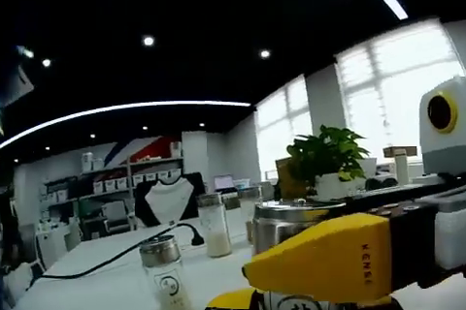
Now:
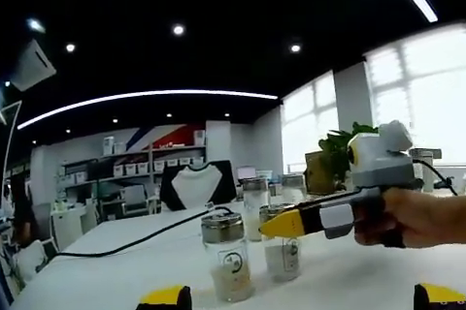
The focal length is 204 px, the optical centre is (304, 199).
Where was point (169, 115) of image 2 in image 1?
[145, 128]
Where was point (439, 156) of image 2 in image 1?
[414, 153]
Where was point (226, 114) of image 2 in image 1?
[201, 124]
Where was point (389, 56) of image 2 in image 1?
[360, 56]
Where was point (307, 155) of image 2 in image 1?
[277, 162]
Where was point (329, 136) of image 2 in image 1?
[296, 141]
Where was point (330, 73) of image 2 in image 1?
[301, 76]
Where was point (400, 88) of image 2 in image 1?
[372, 88]
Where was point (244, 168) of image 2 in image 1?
[221, 177]
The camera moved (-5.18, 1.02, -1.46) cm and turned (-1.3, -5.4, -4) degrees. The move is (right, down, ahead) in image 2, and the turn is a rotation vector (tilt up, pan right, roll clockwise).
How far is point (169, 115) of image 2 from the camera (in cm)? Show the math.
In image 1: (145, 128)
Lens distortion: too large to triangulate
Estimated depth ≈ 398.5 cm
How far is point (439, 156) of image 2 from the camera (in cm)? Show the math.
In image 1: (414, 153)
Lens distortion: too large to triangulate
Estimated depth ≈ 148.6 cm
